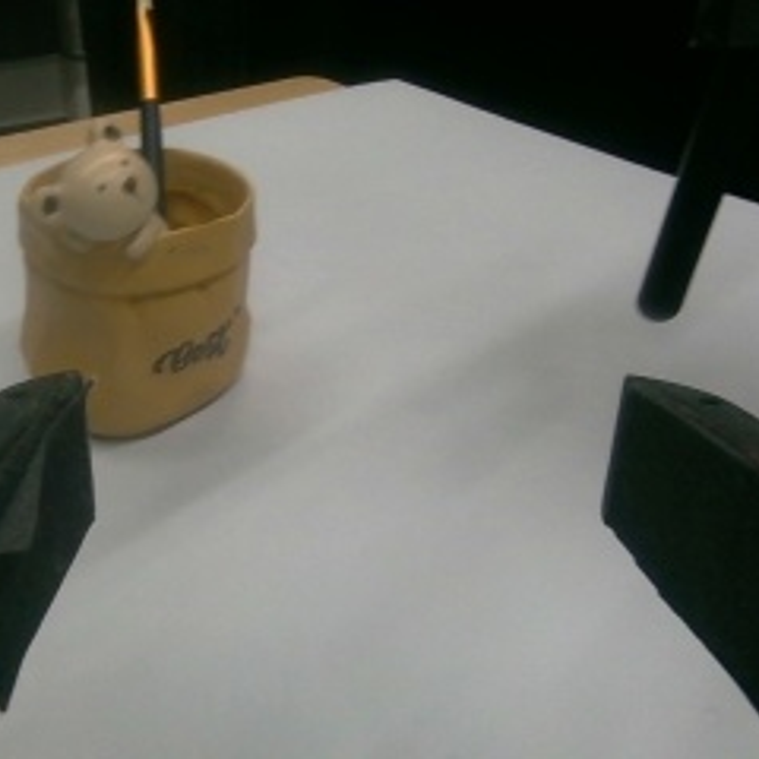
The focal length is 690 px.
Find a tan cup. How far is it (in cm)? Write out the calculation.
Position in the image: (140, 324)
Endpoints: (25, 296), (246, 290)
Size in the image = sqrt((246 - 25)^2 + (296 - 290)^2) = 221 px
Actual size ≈ 7.4 cm
Depth = focal length * actual size / size in the image = 690 * 7.4 / 221 = 23.1 cm
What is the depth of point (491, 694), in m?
0.184
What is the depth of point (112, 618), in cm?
19.1
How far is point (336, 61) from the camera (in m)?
1.447
